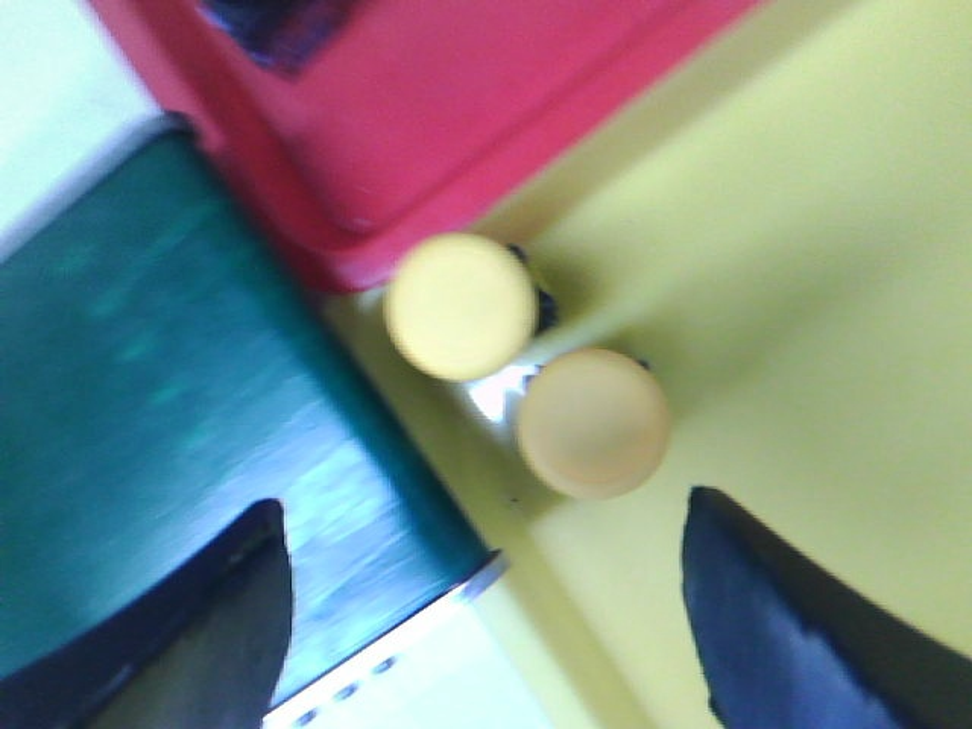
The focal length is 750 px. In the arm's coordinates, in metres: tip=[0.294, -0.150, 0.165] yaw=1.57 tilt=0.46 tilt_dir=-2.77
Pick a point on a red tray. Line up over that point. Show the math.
Red tray: pixel (436, 102)
Where the gripper would land: (550, 489)
Offset right in the image ≈ -0.044 m
Offset up in the image ≈ 0.131 m
Image right, in the arm's axes = (cos(yaw), sin(yaw)) = (cos(1.57), sin(1.57)) = (0.001, 1.000)
Image up, in the arm's axes = (-sin(yaw), cos(yaw)) = (-1.000, 0.001)
Move = offset right · image right + offset up · image up = -0.044 · (0.001, 1.000) + 0.131 · (-1.000, 0.001) = (-0.131, -0.044) m
New position = tip + move = (0.294, -0.150) + (-0.131, -0.044) = (0.163, -0.194) m
Distance to move = √((-0.131)² + (-0.044)²) = 0.138 m
Lined up already (within 0.02 m)? 0.138 ≥ 0.02, so no
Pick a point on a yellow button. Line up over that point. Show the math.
Yellow button: pixel (460, 296)
Where the gripper would land: (550, 489)
Offset right in the image ≈ -0.021 m
Offset up in the image ≈ 0.050 m
Image right, in the arm's axes = (cos(yaw), sin(yaw)) = (cos(1.57), sin(1.57)) = (0.001, 1.000)
Image up, in the arm's axes = (-sin(yaw), cos(yaw)) = (-1.000, 0.001)
Move = offset right · image right + offset up · image up = -0.021 · (0.001, 1.000) + 0.050 · (-1.000, 0.001) = (-0.050, -0.021) m
New position = tip + move = (0.294, -0.150) + (-0.050, -0.021) = (0.244, -0.171) m
Distance to move = √((-0.050)² + (-0.021)²) = 0.054 m
Lined up already (within 0.02 m)? 0.054 ≥ 0.02, so no
